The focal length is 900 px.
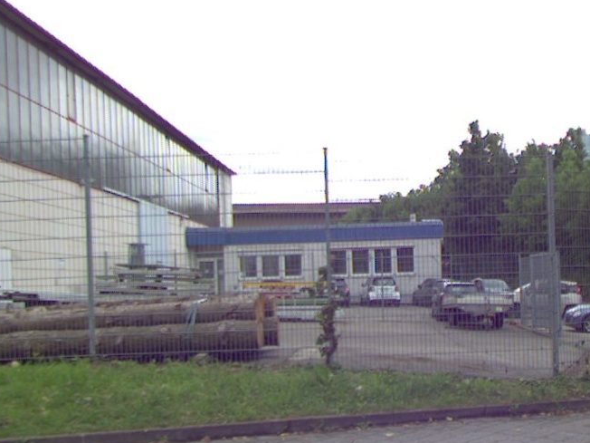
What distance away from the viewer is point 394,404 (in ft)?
26.7

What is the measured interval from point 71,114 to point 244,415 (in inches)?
1052

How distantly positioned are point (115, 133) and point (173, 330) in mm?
28815

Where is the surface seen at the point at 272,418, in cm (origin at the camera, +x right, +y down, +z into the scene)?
(-18, 162, 760)

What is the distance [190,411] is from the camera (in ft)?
25.1

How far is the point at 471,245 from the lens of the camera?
228 ft

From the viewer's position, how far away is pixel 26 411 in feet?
24.4

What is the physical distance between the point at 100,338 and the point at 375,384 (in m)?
3.42

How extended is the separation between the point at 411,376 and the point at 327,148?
8.08ft

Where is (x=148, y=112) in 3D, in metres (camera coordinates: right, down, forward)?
(-6.66, -4.79, 42.85)

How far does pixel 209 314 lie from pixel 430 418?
323 cm

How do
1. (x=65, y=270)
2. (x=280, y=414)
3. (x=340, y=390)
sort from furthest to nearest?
(x=65, y=270)
(x=340, y=390)
(x=280, y=414)

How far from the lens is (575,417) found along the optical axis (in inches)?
321

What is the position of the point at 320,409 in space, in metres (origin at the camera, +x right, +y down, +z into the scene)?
(0.24, 1.61, 7.91)

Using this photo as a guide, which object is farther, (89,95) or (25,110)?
(89,95)

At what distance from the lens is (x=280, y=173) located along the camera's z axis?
372 inches

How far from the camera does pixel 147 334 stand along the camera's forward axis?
404 inches

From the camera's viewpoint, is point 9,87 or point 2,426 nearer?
point 2,426

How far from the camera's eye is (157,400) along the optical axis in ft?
25.9

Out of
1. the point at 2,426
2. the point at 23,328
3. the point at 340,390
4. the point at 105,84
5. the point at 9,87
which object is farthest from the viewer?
the point at 105,84

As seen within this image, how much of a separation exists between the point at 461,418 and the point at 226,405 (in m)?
2.12

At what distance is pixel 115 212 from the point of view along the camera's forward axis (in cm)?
3695

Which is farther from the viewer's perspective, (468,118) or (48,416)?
(468,118)
